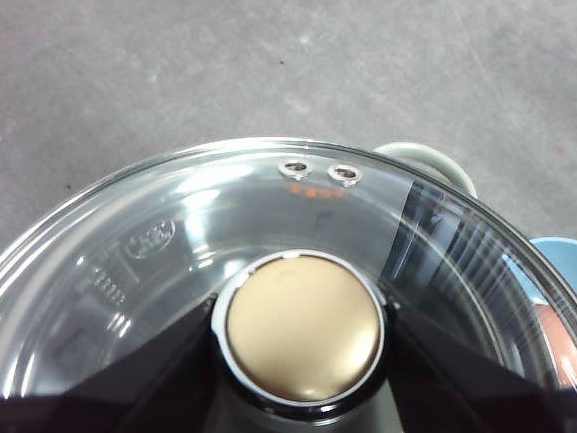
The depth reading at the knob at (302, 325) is 10.1 centimetres.
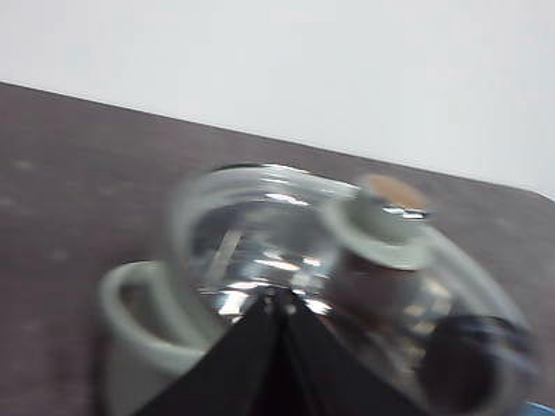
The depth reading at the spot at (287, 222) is 46.5 centimetres.
